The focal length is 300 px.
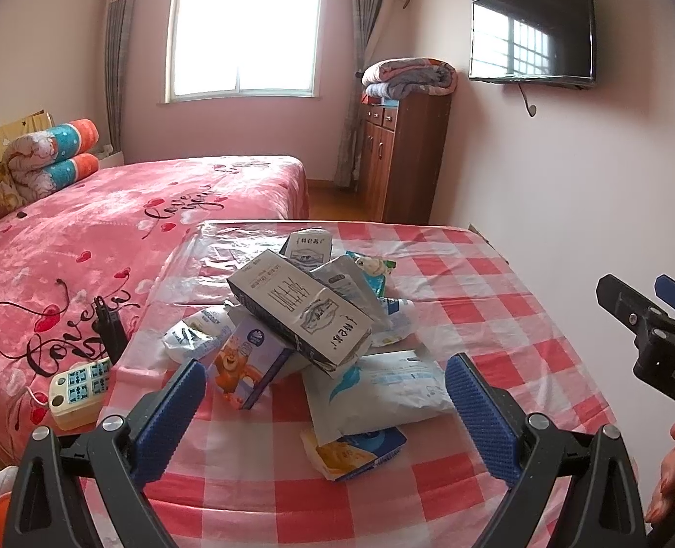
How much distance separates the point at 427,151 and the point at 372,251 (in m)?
1.32

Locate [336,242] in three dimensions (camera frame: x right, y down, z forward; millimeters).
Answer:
(-2, -54, 516)

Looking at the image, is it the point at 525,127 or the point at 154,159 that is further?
the point at 154,159

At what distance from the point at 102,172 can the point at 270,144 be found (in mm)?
1478

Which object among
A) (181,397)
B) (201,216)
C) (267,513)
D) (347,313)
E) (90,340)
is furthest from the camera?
(201,216)

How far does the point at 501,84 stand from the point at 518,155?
0.34 meters

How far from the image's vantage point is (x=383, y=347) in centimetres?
32.7

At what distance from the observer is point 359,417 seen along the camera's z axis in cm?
21.7

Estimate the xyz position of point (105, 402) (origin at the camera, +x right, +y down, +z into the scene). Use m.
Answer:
(-0.227, 0.128, 0.209)

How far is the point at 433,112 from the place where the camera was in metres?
1.42

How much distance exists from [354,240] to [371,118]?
5.986ft

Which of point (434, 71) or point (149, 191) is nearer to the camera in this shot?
point (149, 191)

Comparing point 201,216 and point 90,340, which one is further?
point 201,216

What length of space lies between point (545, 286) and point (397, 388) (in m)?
0.85

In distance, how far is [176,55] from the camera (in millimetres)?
1954

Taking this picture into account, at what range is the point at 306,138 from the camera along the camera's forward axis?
246.6 cm

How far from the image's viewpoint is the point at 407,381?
255mm

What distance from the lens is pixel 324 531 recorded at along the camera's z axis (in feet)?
0.52

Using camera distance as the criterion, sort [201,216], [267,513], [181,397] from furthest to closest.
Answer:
[201,216], [267,513], [181,397]

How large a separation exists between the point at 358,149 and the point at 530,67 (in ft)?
6.07

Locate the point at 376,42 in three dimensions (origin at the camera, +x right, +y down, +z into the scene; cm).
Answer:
(34.7, -193.8, 193.2)

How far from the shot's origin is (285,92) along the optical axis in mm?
2262

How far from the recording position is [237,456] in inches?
7.96
